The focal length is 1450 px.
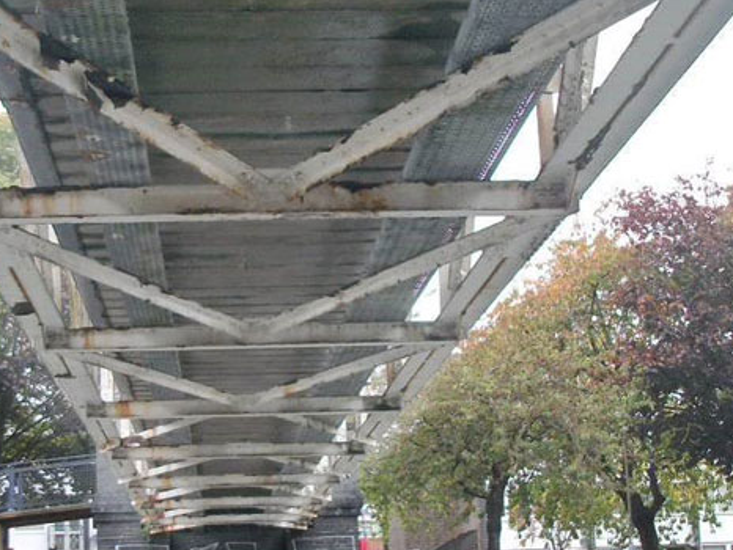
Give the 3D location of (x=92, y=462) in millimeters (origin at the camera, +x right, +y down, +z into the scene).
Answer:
(-5302, 3632, 27798)

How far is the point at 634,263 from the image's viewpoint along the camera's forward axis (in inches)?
1238

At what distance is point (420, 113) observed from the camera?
16.2 feet

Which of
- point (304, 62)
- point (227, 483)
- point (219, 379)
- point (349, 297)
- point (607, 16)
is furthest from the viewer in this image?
point (227, 483)

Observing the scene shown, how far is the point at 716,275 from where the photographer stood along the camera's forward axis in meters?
31.2

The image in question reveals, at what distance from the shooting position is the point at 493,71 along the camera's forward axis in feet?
15.7

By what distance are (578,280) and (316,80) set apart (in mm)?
25959

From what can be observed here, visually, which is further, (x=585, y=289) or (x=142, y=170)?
(x=585, y=289)

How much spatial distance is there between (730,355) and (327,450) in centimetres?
1750

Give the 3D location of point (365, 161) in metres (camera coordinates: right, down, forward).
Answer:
(0.00, -0.54, 6.89)

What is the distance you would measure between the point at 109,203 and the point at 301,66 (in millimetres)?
1070

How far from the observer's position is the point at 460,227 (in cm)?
783

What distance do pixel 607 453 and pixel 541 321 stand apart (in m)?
3.80

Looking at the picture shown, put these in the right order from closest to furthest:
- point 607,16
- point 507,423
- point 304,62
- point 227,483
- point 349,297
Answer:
point 607,16, point 304,62, point 349,297, point 227,483, point 507,423

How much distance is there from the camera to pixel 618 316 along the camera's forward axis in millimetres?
31752

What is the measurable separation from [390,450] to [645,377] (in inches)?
219

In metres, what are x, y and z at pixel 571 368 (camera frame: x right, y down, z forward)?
(4.07, 1.85, 28.93)

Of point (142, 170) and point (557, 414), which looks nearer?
point (142, 170)

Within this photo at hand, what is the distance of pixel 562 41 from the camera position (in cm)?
459

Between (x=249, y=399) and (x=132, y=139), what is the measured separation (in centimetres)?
536

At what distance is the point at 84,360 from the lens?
9654 millimetres

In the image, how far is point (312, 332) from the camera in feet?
29.8

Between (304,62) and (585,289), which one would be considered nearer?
(304,62)
